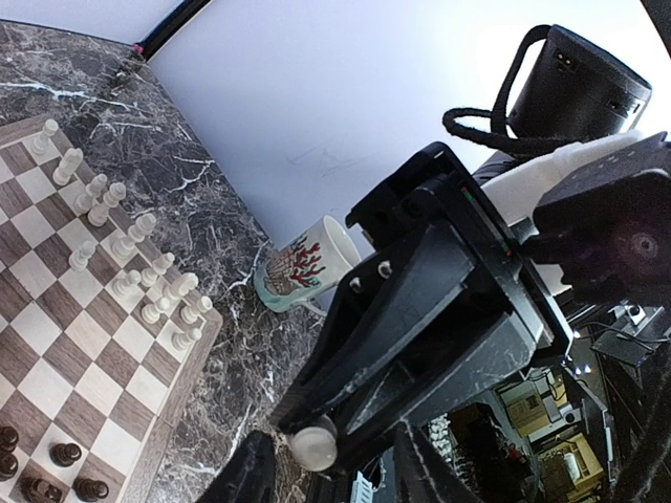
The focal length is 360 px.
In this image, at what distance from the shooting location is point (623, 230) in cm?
6.1

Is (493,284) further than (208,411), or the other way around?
(208,411)

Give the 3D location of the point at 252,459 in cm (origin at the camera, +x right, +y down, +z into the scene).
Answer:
(-1.7, 4.8, 7.4)

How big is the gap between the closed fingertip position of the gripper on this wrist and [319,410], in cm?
1.1

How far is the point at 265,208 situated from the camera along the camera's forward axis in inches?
27.63

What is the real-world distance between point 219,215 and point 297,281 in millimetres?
165

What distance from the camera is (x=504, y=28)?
521 mm

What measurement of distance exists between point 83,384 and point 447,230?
242mm

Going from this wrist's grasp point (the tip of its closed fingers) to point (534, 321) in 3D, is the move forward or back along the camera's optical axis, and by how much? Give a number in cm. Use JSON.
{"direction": "forward", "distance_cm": 2.0}

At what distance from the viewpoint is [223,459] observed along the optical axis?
11.42 inches

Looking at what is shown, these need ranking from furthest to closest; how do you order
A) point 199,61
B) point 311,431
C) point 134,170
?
point 199,61 > point 134,170 > point 311,431

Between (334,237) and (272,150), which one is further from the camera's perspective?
(272,150)

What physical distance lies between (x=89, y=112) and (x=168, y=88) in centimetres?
33.2

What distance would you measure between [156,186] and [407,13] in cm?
52.6

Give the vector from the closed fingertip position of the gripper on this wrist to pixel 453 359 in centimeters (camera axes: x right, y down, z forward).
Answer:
(3.7, -2.1, 1.1)

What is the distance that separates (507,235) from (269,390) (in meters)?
0.363

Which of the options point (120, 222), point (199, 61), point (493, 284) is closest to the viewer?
point (493, 284)

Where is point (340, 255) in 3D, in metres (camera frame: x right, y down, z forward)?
(0.017, 0.002, 0.455)

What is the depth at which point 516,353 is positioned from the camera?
106mm

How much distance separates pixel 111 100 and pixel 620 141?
555mm

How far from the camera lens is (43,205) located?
23.0cm

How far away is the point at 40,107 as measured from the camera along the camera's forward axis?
0.292m

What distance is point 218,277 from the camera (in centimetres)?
44.8

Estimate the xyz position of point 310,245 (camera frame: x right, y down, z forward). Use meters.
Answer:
(-0.020, -0.010, 0.470)

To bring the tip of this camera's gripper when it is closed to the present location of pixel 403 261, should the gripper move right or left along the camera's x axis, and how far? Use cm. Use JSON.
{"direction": "right", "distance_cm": 2.1}

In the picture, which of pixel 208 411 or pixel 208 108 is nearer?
pixel 208 411

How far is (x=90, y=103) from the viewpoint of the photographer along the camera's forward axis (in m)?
0.376
